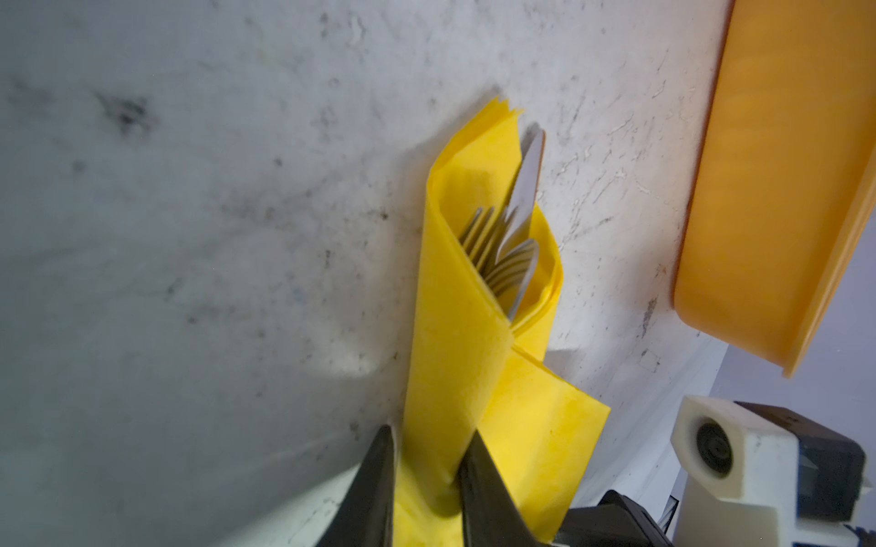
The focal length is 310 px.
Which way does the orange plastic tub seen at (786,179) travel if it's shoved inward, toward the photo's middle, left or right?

left

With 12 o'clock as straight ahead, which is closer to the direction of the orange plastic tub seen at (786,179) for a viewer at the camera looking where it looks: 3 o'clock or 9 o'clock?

3 o'clock

